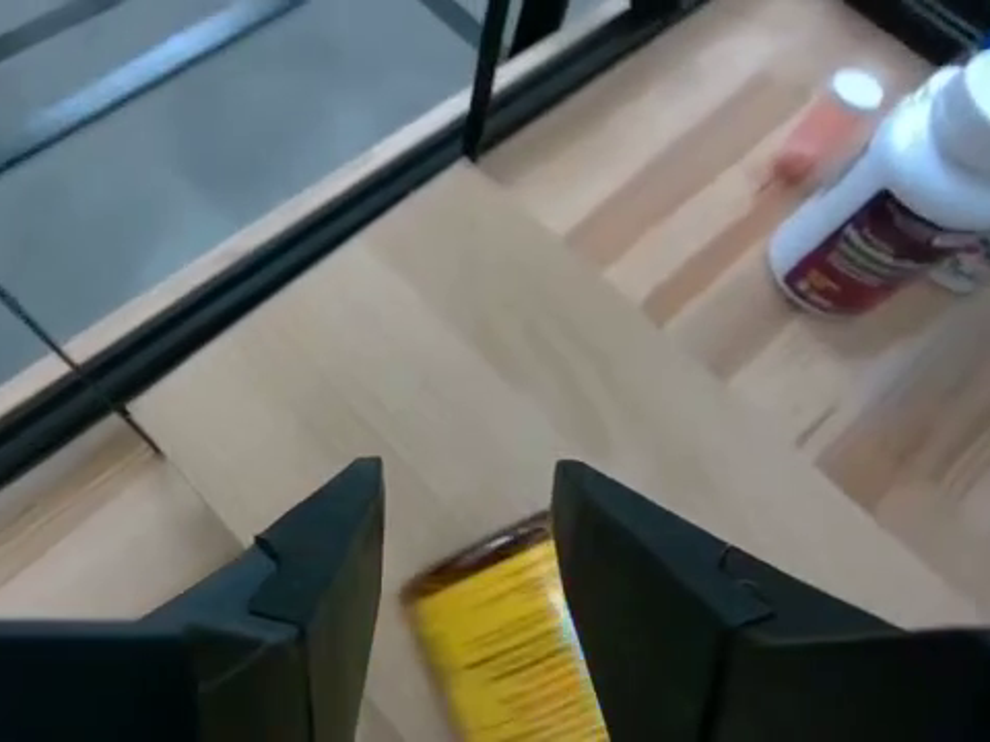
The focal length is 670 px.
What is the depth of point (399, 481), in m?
0.263
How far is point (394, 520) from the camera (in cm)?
25.7
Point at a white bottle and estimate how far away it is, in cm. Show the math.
Position in the image: (931, 188)
Opposite edges: (876, 134), (979, 232)
Apparent span = sqrt((979 - 876)**2 + (232 - 134)**2) = 142 px
True span ~ 5.8 cm
Distance from the camera = focal length * true span / apparent span = 670 * 5.8 / 142 = 27.4 cm
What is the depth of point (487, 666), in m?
0.233
